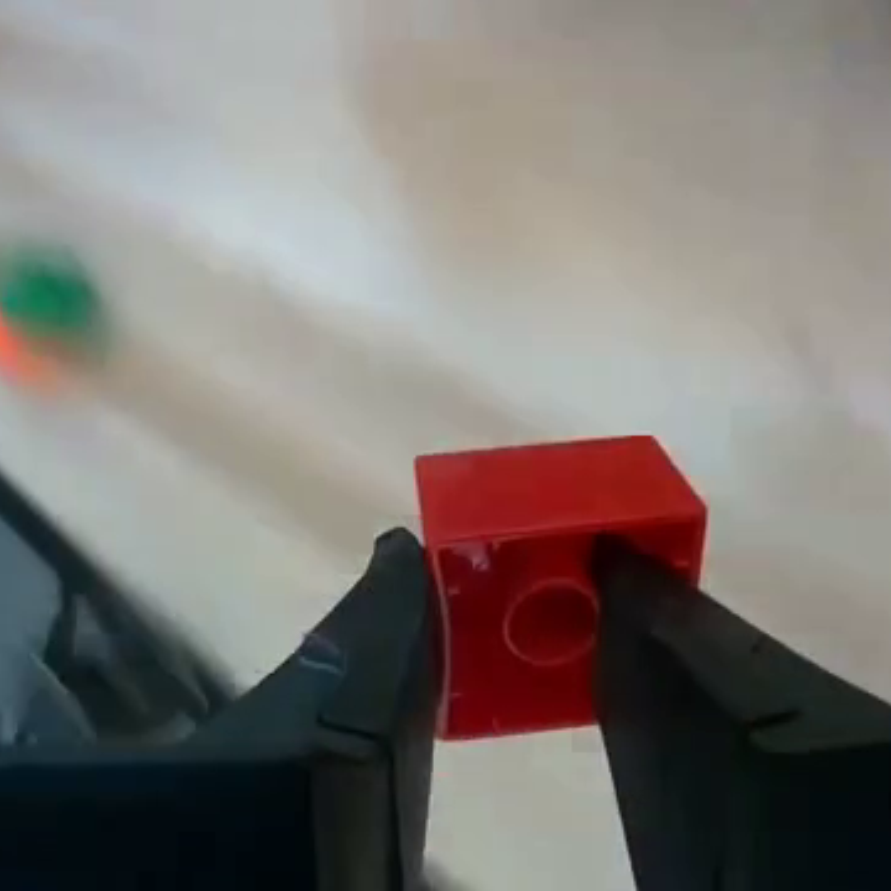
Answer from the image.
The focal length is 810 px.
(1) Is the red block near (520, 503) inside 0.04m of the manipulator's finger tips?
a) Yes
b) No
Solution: a
